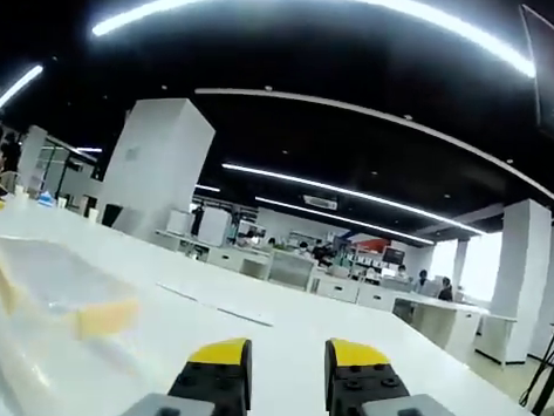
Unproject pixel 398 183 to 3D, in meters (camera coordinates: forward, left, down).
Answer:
(3.894, -2.084, -0.463)

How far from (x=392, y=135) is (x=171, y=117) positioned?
288.7 cm

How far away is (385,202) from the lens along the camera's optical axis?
4491 mm

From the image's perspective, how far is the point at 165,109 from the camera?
303.8 cm

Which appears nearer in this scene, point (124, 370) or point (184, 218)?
point (124, 370)

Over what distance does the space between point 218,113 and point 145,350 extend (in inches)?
142.93

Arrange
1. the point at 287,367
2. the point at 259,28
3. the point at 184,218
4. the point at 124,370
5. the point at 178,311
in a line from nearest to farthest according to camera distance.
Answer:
the point at 124,370 → the point at 287,367 → the point at 178,311 → the point at 259,28 → the point at 184,218

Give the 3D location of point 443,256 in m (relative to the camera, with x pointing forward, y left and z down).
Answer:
(4.361, -3.555, 0.947)

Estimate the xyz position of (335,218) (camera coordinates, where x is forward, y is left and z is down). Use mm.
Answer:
(4831, -1164, 201)

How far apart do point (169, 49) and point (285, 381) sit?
3.093m

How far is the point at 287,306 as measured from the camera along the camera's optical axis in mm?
688

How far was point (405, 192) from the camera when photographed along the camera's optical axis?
4.106 m

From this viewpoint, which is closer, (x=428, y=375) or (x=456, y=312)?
(x=428, y=375)

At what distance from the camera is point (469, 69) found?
1.415 meters

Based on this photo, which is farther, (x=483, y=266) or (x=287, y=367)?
(x=483, y=266)

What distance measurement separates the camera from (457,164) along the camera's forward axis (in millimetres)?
2743

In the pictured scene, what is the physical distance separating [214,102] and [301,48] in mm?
1602

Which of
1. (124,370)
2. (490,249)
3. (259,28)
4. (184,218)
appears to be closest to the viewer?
(124,370)

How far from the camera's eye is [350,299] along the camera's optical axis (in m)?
2.208

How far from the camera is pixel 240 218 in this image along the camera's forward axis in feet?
16.592

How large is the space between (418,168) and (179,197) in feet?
11.564

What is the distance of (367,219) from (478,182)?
2.331m

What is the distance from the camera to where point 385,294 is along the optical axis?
217.0cm
